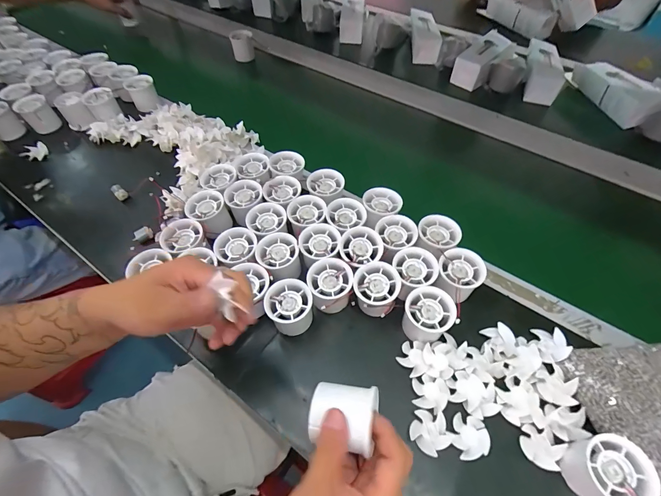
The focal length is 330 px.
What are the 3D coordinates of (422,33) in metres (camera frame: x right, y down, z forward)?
(0.226, -0.526, 0.799)

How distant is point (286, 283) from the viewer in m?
0.40

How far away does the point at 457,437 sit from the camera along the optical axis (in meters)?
0.34

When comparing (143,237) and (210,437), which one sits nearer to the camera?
(210,437)

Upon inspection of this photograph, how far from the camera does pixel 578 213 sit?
0.59m

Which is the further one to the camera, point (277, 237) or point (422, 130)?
point (422, 130)

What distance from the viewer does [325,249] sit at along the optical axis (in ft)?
1.44

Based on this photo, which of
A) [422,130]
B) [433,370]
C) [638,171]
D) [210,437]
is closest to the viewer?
[433,370]

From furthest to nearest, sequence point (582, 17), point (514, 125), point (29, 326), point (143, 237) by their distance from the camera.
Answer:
point (582, 17)
point (514, 125)
point (143, 237)
point (29, 326)

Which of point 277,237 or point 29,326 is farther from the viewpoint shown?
point 277,237

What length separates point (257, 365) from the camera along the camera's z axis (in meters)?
0.41

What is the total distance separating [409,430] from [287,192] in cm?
35.2

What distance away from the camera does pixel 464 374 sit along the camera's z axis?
0.37m

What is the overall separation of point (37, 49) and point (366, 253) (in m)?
0.86

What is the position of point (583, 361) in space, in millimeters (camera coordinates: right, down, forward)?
(282, 127, 361)

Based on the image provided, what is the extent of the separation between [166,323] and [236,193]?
26.9 centimetres

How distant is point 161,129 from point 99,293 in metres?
0.44

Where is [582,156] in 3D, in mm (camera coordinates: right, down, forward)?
(470, -170, 606)

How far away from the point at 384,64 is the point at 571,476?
881 mm

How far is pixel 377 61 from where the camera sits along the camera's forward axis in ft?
2.74

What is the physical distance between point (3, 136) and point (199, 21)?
22.23 inches

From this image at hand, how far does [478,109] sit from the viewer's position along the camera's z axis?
0.72 m

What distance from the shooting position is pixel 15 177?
1.889ft
